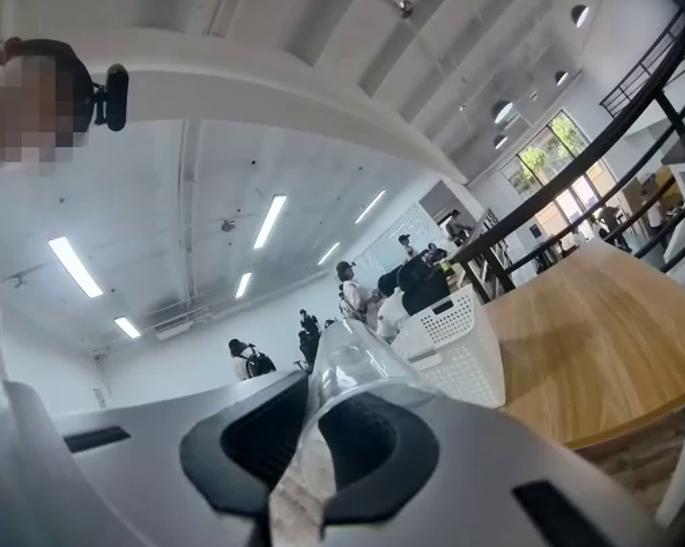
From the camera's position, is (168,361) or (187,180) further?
(168,361)

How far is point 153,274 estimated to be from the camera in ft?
9.22

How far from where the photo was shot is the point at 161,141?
139.5 centimetres

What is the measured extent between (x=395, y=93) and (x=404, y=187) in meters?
2.87

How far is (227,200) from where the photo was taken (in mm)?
2988

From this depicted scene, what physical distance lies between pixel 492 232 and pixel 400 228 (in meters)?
5.06

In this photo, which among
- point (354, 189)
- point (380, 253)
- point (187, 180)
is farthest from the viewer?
point (380, 253)

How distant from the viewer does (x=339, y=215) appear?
20.209ft

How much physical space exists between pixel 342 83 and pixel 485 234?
118.31 inches

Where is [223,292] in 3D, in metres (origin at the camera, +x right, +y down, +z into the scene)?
(-3.291, 0.542, 5.076)

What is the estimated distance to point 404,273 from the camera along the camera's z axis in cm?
138.1

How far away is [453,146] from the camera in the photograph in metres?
5.44

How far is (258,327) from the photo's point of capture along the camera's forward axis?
5306 millimetres

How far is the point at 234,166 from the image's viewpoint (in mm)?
2544

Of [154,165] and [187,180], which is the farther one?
[187,180]

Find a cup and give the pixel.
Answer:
(350,363)

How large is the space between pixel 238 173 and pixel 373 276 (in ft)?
16.55

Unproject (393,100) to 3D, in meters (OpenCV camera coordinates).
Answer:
(1.101, -3.339, 3.271)
